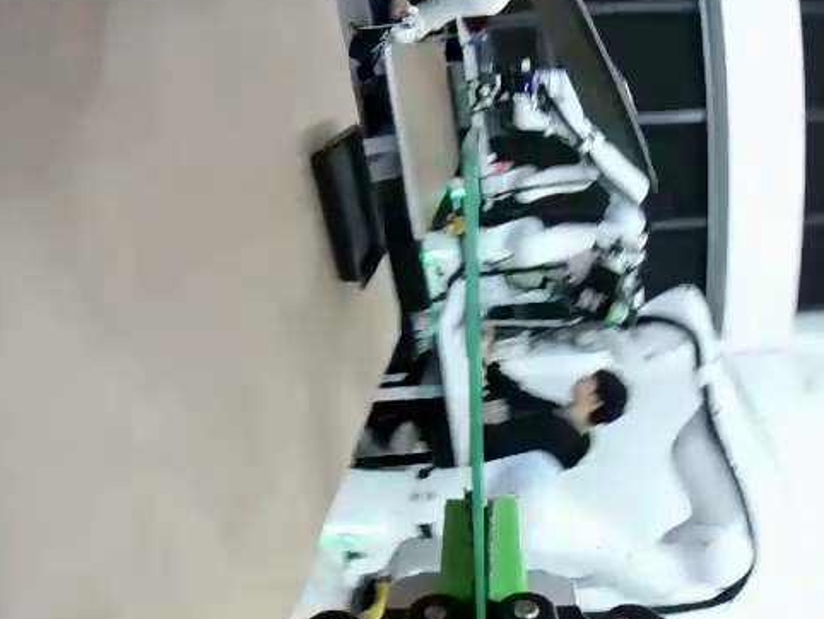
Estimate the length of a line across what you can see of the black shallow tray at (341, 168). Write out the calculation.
Actual span ≈ 18.7 cm
Edges: (334, 138), (366, 284)
Apparent span = √((366 - 334)² + (284 - 138)²) = 149 px
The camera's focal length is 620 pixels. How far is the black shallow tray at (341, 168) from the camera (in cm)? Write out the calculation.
Distance from the camera = focal length × actual span / apparent span = 620 × 18.7 / 149 = 77.8 cm
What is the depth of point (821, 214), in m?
4.56
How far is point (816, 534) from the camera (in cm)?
317.8
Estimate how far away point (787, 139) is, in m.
4.05
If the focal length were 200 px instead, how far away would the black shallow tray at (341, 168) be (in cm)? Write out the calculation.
Distance from the camera = focal length × actual span / apparent span = 200 × 18.7 / 149 = 25.1 cm
